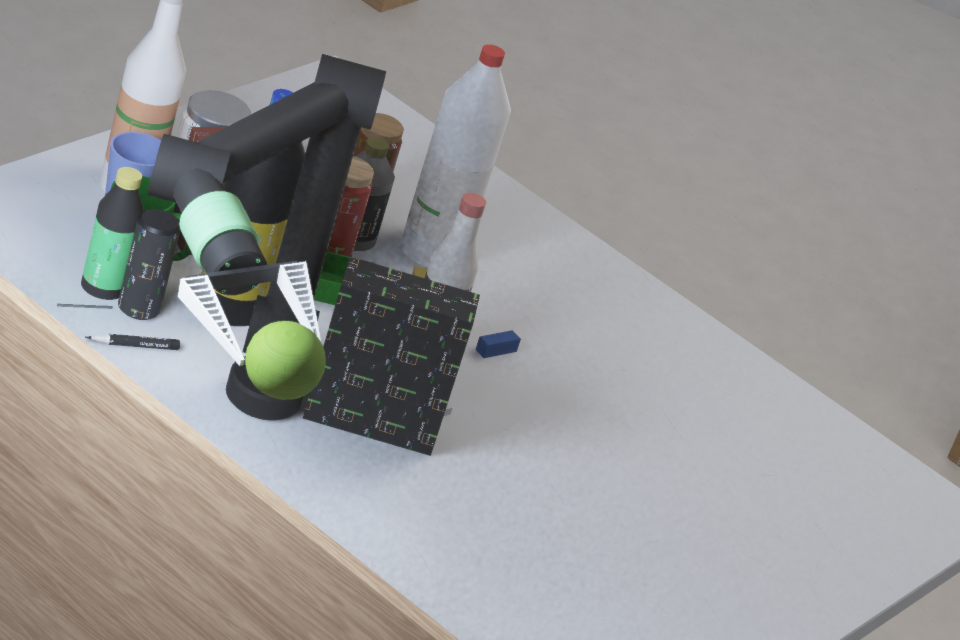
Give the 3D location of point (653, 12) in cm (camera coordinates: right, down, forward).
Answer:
(36.6, -64.9, 614.0)

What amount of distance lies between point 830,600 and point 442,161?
762 mm

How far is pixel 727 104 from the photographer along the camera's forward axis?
5893 mm

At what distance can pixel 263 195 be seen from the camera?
11.416ft

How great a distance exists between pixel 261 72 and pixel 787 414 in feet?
6.632

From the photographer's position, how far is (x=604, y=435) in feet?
11.831

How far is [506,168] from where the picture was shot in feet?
17.903

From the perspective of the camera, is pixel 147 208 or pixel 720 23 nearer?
pixel 147 208

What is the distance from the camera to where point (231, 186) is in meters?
3.495

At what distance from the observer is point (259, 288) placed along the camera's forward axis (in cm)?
356.6

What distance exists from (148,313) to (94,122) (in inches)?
68.05

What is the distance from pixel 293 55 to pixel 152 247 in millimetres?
2152

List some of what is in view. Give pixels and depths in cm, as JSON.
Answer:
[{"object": "box", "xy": [392, 355], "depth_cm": 340.5}, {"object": "can", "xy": [149, 264], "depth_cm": 349.6}]

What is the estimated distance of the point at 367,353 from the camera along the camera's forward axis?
11.180ft

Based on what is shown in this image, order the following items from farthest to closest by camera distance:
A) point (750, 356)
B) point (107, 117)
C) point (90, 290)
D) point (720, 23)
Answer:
1. point (720, 23)
2. point (107, 117)
3. point (750, 356)
4. point (90, 290)

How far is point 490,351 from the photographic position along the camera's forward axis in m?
3.672

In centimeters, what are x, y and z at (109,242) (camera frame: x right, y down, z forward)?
(-44.8, -9.4, 351.5)

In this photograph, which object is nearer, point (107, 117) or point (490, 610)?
point (490, 610)
